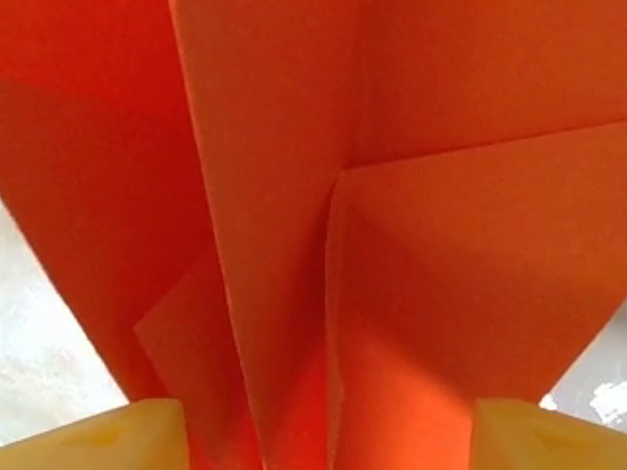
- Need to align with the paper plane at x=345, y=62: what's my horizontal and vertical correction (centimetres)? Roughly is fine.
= 0 to the right, 4 up
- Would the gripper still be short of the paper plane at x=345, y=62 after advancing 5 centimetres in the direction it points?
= No.
